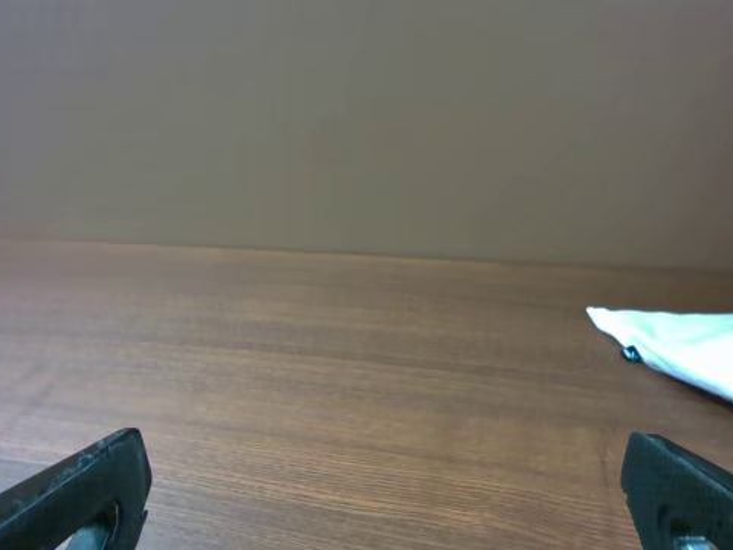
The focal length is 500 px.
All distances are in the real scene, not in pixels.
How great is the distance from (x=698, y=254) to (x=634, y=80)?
218 mm

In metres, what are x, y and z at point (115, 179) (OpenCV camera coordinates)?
(-0.338, -0.129, 0.689)

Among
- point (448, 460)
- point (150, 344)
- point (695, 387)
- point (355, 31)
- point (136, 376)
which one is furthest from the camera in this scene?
point (355, 31)

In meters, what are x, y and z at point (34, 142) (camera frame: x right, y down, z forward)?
(-0.447, -0.179, 0.692)

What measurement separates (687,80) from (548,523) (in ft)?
1.47

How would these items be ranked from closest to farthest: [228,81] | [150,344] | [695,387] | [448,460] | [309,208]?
[448,460], [695,387], [150,344], [228,81], [309,208]

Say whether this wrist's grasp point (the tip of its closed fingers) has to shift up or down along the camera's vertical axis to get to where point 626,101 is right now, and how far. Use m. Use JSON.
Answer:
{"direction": "up", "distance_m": 0.215}

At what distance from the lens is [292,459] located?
0.34 meters

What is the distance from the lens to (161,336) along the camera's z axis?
498mm

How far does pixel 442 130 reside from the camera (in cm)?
55.6

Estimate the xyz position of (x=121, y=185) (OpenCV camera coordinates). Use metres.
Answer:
(-0.331, -0.121, 0.691)

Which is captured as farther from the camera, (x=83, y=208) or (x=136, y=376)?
(x=83, y=208)

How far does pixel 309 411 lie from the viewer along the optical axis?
386 mm

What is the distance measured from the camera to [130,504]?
0.298ft

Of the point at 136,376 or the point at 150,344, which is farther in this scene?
the point at 150,344

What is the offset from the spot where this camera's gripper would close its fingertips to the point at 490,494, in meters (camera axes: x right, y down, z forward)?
(0.073, 0.103, 0.211)

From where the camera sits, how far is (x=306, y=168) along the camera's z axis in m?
0.62

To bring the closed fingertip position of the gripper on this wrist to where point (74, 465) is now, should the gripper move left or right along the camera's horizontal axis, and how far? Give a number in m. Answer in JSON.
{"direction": "left", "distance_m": 0.050}

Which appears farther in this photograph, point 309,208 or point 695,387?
point 309,208

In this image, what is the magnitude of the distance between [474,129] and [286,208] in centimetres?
25.8

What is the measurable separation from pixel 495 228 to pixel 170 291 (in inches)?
15.41

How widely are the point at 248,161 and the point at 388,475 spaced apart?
441mm

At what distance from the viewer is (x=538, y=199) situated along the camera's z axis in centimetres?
56.6

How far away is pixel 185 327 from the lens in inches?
20.11

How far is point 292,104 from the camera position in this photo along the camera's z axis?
1.912 ft

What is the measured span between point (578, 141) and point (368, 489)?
1.381 feet

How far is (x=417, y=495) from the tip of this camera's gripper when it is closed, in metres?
0.24
